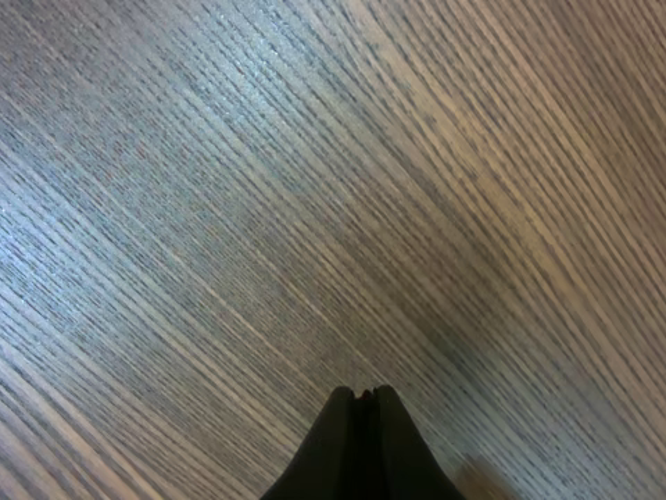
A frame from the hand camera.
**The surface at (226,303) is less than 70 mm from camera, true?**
nope

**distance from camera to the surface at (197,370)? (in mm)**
130 mm

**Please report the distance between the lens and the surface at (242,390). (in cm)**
13.2 cm

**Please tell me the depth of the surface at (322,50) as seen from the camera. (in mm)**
117 mm

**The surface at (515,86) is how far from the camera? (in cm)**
11.9 cm

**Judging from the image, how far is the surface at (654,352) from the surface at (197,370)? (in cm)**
13.7 cm

